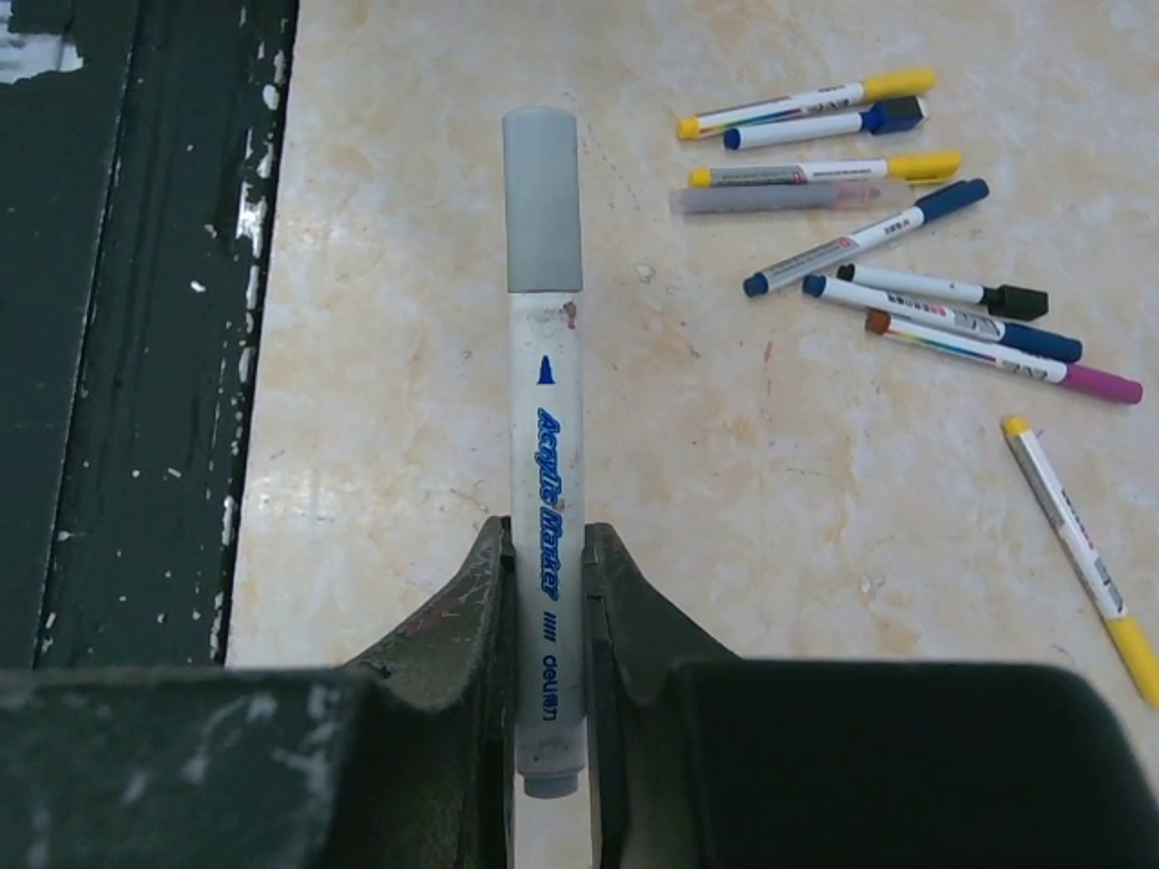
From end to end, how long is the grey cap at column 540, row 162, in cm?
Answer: It's 3.0 cm long.
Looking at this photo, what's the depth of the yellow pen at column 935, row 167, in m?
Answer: Close to 0.351 m.
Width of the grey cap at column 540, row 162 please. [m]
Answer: My estimate is 0.012 m.
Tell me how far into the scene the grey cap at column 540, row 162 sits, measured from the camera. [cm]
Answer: 11.6 cm.
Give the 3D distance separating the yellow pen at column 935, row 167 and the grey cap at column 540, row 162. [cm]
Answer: 31.1 cm or so.
